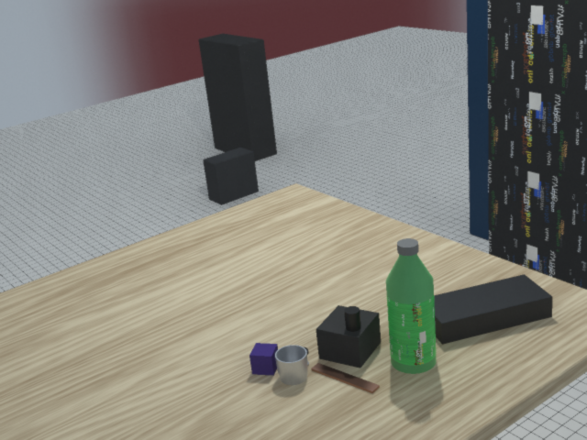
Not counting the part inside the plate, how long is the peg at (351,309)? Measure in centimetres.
3 cm
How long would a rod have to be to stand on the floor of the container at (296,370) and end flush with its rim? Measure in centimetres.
4 cm
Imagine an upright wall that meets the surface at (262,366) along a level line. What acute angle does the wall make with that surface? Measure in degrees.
0 deg
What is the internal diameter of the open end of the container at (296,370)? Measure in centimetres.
4 cm
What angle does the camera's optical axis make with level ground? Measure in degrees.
23 deg
